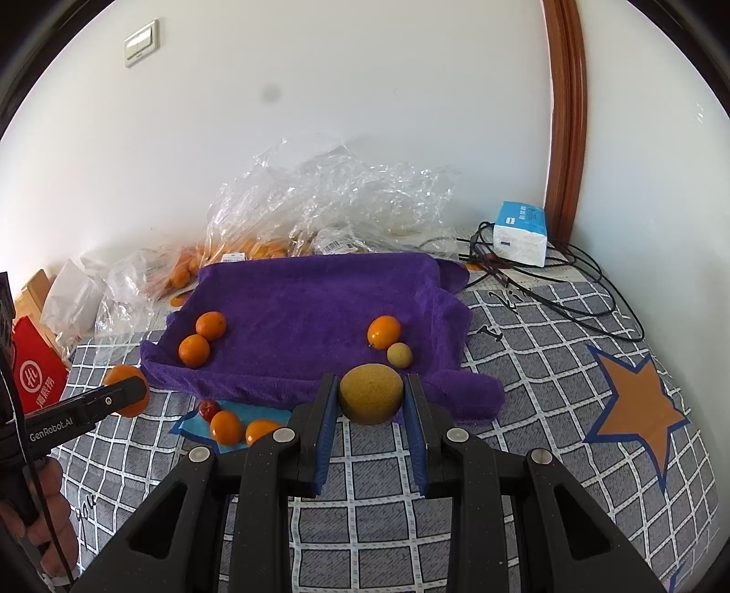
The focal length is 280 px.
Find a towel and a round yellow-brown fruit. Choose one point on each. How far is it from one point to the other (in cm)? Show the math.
Towel: pixel (300, 318), depth ≈ 33.4 cm
Round yellow-brown fruit: pixel (371, 392), depth ≈ 10.1 cm
Offset across the image ≈ 8.8 cm
Depth offset = 33.4 - 10.1 = 23.3 cm
Distance = sqrt(offset across the image^2 + depth offset^2) = sqrt(8.8^2 + 23.3^2) = 24.9 cm
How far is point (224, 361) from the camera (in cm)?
28.6
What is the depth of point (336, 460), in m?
0.206
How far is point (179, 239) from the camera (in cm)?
48.2
